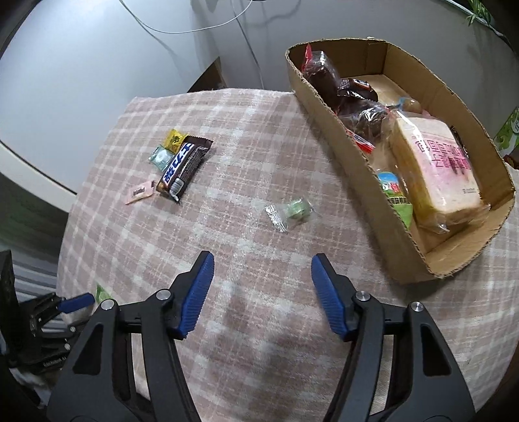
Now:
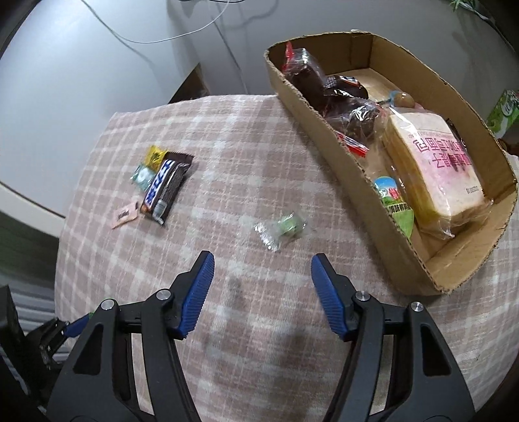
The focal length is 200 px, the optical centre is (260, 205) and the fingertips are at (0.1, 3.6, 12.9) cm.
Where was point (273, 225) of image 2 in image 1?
[283, 208]
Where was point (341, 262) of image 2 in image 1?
[342, 248]
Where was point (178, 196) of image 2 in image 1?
[195, 177]
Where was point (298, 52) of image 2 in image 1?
[317, 54]
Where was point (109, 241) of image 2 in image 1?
[122, 216]
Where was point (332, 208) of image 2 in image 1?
[338, 198]
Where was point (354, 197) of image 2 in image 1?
[358, 189]
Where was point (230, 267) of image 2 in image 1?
[239, 244]
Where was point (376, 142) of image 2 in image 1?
[382, 142]
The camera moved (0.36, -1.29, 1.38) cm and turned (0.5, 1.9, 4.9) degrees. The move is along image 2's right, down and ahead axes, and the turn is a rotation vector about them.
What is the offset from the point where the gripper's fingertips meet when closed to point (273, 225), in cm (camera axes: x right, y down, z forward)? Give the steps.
Same point in image 1: (283, 208)
Lens distortion: small
With the camera's turn undone = (283, 208) rotated by (-0.5, -1.9, -4.9) degrees = (277, 208)
Disparity in y = 208 − 225 = -17 px
Pixels from centre = 208 − 205 = 3 px
Depth = (focal length × move down − pixels from centre × move ahead) ÷ disparity = (200 × (-1.29) − 3 × 1.38) ÷ (-17) = (-258 − 4.14) ÷ (-17) = -262.14 ÷ (-17) = 15.4 cm
Right of the camera = (x − centre x) × depth ÷ focal length = (273 − 260) × 15.4 ÷ 200 = 1.0 cm
Down from the camera = (y − centre y) × depth ÷ focal length = (225 − 205) × 15.4 ÷ 200 = 1.5 cm
Offset = (right, down, depth) − fingertips = (1.0, 1.5, 15.4) − (0.1, 3.6, 12.9) = (0.9, -2.1, 2.5) cm
Between the fingers? no
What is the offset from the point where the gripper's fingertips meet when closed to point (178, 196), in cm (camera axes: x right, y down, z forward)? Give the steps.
Same point in image 1: (195, 177)
Lens distortion: small
With the camera's turn undone = (195, 177) rotated by (-0.5, -1.9, -4.9) degrees = (186, 184)
Disparity in y = 184 − 196 = -12 px
Pixels from centre = 184 − 205 = -21 px
Depth = (focal length × move down − pixels from centre × move ahead) ÷ disparity = (200 × (-1.29) − (-21) × 1.38) ÷ (-12) = (-258 − (-28.98)) ÷ (-12) = -229.02 ÷ (-12) = 19.1 cm
Right of the camera ≈ -8.3 cm
Down from the camera ≈ -0.9 cm
Offset = (right, down, depth) − fingertips = (-8.3, -0.9, 19.1) − (0.1, 3.6, 12.9) = (-8.4, -4.5, 6.2) cm
Between the fingers? no
